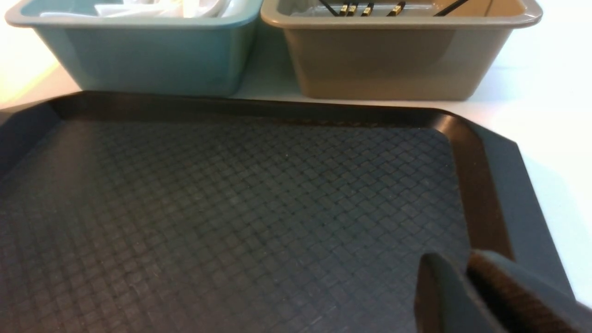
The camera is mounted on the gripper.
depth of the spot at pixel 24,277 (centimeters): 27.6
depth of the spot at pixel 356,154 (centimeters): 36.0
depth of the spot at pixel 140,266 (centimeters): 27.9
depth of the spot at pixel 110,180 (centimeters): 34.5
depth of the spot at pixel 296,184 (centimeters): 33.4
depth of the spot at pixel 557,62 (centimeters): 46.9
